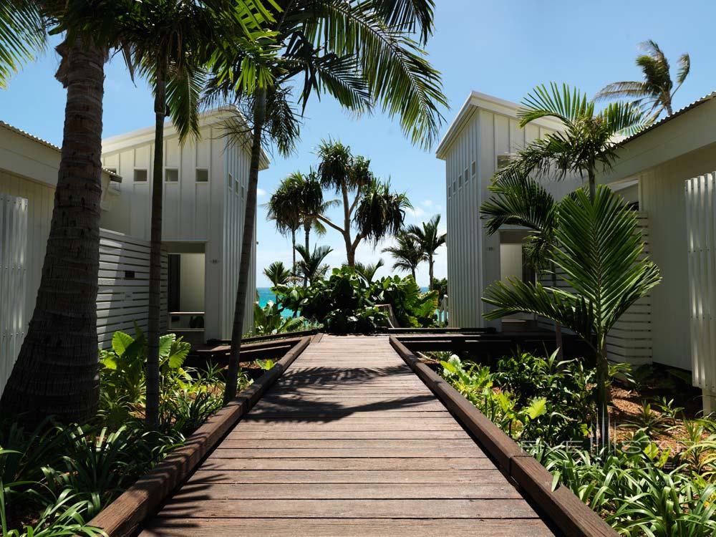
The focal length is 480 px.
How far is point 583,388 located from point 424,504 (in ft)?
10.8

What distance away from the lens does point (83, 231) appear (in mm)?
4422

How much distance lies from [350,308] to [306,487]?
28.3 ft

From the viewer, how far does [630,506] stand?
9.38 feet

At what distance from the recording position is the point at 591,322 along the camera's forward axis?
4242mm

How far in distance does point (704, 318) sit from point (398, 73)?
186 inches

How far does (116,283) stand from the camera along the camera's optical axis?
30.5 ft

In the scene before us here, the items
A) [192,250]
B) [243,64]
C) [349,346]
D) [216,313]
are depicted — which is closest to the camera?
[243,64]

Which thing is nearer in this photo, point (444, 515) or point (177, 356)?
point (444, 515)

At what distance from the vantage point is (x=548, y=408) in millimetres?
4941

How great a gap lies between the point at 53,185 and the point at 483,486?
8468 millimetres

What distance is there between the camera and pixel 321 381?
5832 mm

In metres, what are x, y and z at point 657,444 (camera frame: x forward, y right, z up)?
(4.75, 2.98, -1.76)

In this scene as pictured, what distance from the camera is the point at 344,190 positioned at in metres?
18.2

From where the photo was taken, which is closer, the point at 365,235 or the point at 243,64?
the point at 243,64

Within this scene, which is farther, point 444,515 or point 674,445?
point 674,445

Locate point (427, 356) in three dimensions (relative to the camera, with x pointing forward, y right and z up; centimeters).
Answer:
(1077, 158, -200)

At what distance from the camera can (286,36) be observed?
579cm

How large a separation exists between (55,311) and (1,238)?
972 millimetres

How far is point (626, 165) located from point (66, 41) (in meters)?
8.31

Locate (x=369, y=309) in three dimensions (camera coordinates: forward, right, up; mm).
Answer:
(11000, 272, -949)

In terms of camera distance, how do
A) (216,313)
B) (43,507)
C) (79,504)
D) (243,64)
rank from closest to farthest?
(79,504), (43,507), (243,64), (216,313)

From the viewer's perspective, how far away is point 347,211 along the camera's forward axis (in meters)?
18.4
